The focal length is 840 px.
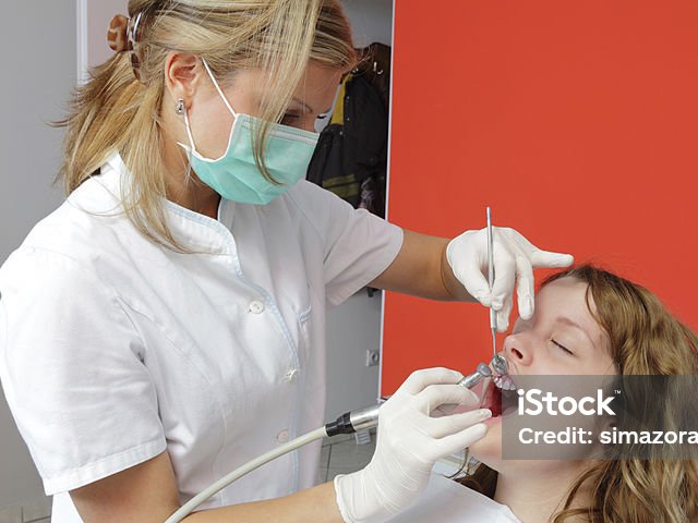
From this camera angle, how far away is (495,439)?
125cm

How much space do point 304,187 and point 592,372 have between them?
1.82 feet

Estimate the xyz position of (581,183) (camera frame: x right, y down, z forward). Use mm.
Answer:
(719, -241, 2573)

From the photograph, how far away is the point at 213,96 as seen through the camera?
1049 mm

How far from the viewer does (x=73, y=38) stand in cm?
318

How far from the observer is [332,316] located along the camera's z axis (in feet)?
13.5

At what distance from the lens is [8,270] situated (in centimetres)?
97

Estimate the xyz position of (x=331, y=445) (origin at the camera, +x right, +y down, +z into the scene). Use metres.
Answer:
(-0.09, 0.89, 4.06)

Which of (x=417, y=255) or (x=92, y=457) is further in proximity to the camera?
(x=417, y=255)

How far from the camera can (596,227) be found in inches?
101

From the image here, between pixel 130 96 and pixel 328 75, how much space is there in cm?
26

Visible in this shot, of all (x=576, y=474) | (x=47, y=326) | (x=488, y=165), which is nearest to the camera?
(x=47, y=326)

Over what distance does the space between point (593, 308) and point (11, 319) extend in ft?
2.84

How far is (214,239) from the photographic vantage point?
3.67 ft

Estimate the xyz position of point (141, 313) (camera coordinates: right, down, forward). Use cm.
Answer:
(-25, 6, 101)

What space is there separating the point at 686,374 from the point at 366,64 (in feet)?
9.67

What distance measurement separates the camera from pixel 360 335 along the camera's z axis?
14.0 feet

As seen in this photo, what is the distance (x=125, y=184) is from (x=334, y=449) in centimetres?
314

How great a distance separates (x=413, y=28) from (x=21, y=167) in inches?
58.4

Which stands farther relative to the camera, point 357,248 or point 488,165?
point 488,165

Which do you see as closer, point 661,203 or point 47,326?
point 47,326

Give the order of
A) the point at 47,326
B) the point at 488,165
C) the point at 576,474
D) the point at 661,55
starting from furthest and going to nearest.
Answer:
the point at 488,165 > the point at 661,55 > the point at 576,474 > the point at 47,326

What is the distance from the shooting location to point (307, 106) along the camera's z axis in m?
1.08
